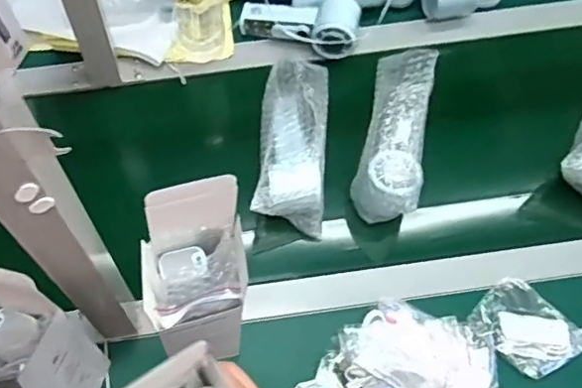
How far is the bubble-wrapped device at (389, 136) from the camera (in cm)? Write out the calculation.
Edges: (402, 52), (381, 223)
Actual span ≈ 19.9 cm
Span in pixels = √((402 - 381)² + (223 - 52)²) = 172 px
Focal length ≈ 560 px
Distance from the camera = focal length · actual span / span in pixels = 560 · 19.9 / 172 = 64.8 cm
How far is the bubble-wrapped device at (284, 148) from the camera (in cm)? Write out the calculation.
Edges: (306, 60), (288, 222)
Actual span ≈ 19.0 cm
Span in pixels = √((306 - 288)² + (222 - 60)²) = 163 px
Distance from the camera = focal length · actual span / span in pixels = 560 · 19.0 / 163 = 65.3 cm
